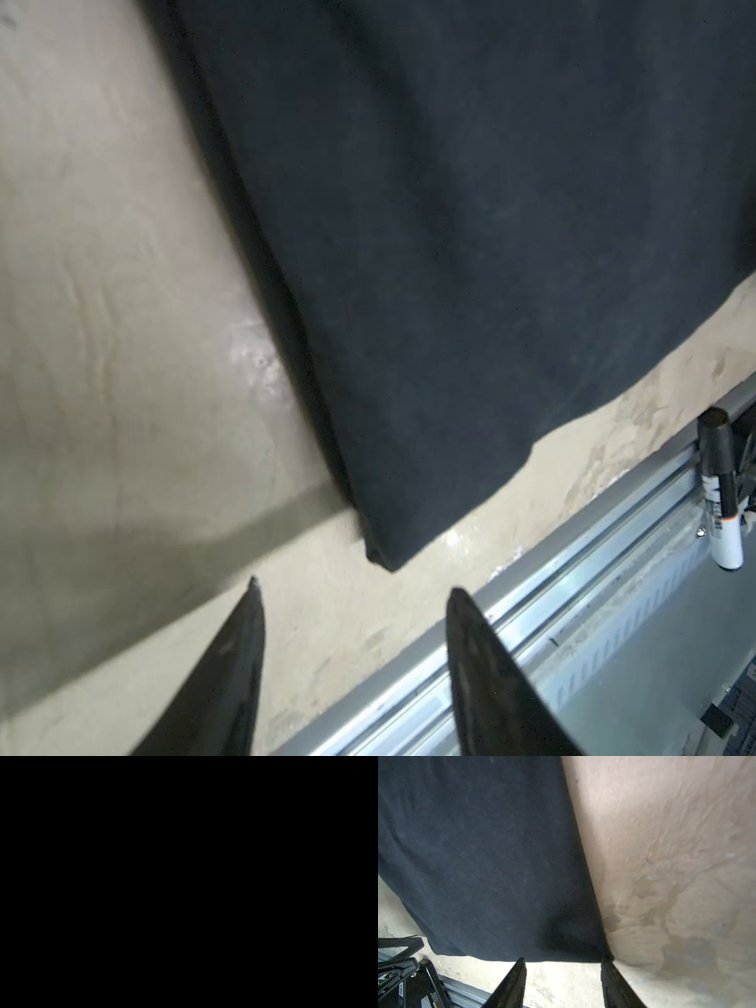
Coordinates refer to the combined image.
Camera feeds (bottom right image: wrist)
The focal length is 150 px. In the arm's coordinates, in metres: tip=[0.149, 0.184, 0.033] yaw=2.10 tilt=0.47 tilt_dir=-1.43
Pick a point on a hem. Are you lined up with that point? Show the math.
Hem: at (510, 958)
Going straight down, the gripper lands at: (572, 949)
Gap right in the image ≈ -0.064 m
Gap up in the image ≈ -0.031 m
Image right, in the arm's axes = (cos(yaw), sin(yaw)) = (cos(2.10), sin(2.10)) = (-0.505, 0.863)
Image up, in the arm's axes = (-sin(yaw), cos(yaw)) = (-0.863, -0.505)
Move = gap right · image right + gap up · image up = -0.064 · (-0.505, 0.863) + (-0.031) · (-0.863, -0.505) = (0.059, -0.040) m
New position = tip + move = (0.149, 0.184) + (0.059, -0.040) = (0.208, 0.144) m
Distance to move = √(0.059² + (-0.040)²) = 0.071 m
Lined up (within 0.02 m)? 0.071 ≥ 0.02, so no
